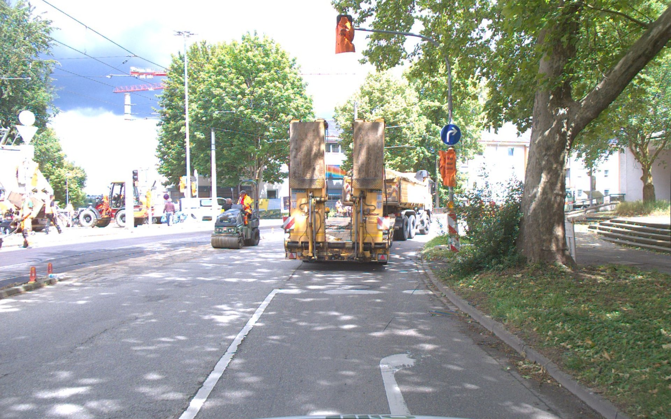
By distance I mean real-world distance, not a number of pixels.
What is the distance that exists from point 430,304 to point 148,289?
16.9 feet

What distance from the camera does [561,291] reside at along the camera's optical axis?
326 inches

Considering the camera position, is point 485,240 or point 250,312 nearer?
point 250,312

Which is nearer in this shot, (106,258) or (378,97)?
(106,258)

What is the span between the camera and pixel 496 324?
7.10 metres

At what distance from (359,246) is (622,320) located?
23.9ft

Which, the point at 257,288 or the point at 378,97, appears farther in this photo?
the point at 378,97

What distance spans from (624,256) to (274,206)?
1620 inches

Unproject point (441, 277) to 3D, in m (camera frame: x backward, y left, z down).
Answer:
(-11.62, -2.07, 1.41)

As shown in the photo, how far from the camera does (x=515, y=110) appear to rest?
17.3 m

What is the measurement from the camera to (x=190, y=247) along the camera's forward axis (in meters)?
20.1

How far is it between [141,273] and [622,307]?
990cm

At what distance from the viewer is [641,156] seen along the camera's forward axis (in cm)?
2779

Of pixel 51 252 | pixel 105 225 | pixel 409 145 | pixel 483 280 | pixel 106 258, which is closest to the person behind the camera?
pixel 483 280

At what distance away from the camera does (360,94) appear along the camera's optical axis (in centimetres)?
5608

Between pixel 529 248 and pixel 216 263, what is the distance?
8.42m

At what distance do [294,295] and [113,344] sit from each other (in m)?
3.91

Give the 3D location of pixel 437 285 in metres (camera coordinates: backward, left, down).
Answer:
(-11.17, -1.91, 1.51)

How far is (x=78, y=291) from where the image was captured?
1008 centimetres

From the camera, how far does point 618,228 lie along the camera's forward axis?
67.5ft

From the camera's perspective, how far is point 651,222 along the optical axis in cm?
1971

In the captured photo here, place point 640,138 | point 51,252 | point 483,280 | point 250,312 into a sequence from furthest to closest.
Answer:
point 640,138, point 51,252, point 483,280, point 250,312

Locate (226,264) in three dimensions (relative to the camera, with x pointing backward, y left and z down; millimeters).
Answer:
(-15039, 3060, 1480)
